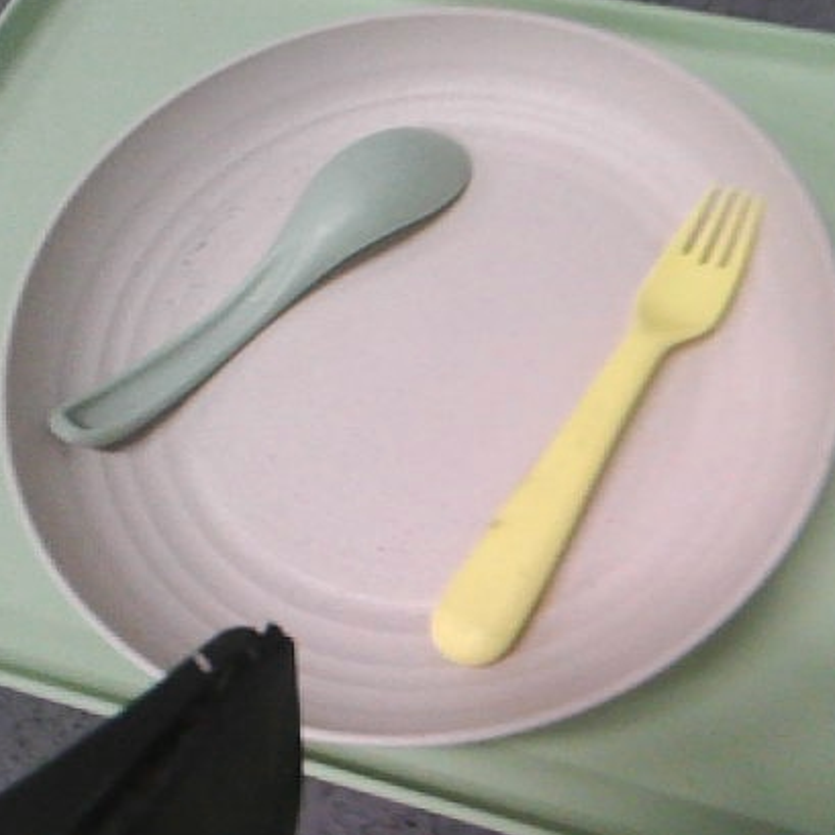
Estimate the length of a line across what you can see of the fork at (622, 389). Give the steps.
True size ≈ 15.9 cm
Edges: (451, 660), (747, 195)
Apparent size = √((747 - 451)² + (660 - 195)²) = 551 px
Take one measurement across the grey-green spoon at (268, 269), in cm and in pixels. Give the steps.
True size ≈ 14.4 cm
Edges: (51, 429), (447, 138)
Apparent size = √((447 - 51)² + (429 - 138)²) = 491 px
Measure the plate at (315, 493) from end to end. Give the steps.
True size ≈ 21.9 cm
Edges: (26, 520), (827, 237)
Apparent size = √((827 - 26)² + (520 - 237)²) = 850 px
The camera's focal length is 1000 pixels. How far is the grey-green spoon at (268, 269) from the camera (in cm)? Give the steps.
Distance from the camera = focal length · true size / apparent size = 1000 · 14.4 / 491 = 29.3 cm
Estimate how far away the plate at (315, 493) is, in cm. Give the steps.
Distance from the camera = focal length · true size / apparent size = 1000 · 21.9 / 850 = 25.8 cm
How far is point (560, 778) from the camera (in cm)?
24.4
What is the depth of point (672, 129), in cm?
31.2
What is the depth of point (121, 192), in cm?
30.2
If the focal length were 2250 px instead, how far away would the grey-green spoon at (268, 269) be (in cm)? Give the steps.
Distance from the camera = focal length · true size / apparent size = 2250 · 14.4 / 491 = 66.0 cm
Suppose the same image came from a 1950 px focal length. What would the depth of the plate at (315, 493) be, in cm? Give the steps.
Distance from the camera = focal length · true size / apparent size = 1950 · 21.9 / 850 = 50.2 cm
